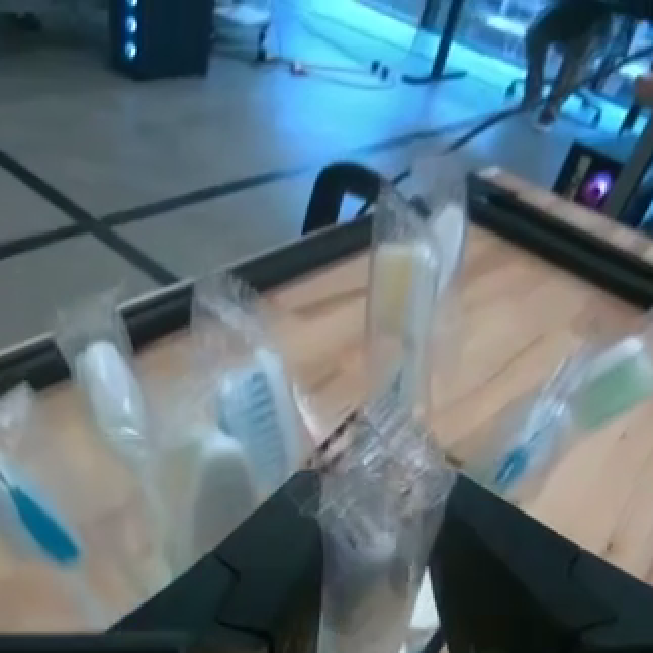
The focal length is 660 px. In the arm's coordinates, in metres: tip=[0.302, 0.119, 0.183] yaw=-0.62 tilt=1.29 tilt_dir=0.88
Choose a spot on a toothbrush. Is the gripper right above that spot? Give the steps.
Toothbrush: pixel (255, 401)
Spot straight below the gripper: (380, 484)
Error right in the image ≈ -0.021 m
Error up in the image ≈ 0.028 m
Image right, in the arm's axes = (cos(yaw), sin(yaw)) = (cos(-0.62), sin(-0.62)) = (0.814, -0.581)
Image up, in the arm's axes = (-sin(yaw), cos(yaw)) = (0.581, 0.814)
Move = error right × image right + error up × image up = -0.021 × (0.814, -0.581) + 0.028 × (0.581, 0.814) = (-0.001, 0.035) m
New position = tip + move = (0.302, 0.119) + (-0.001, 0.035) = (0.301, 0.154) m
Length of the move = √((-0.001)² + 0.035²) = 0.035 m
Lined up (within 0.02 m)? 0.035 ≥ 0.02, so no
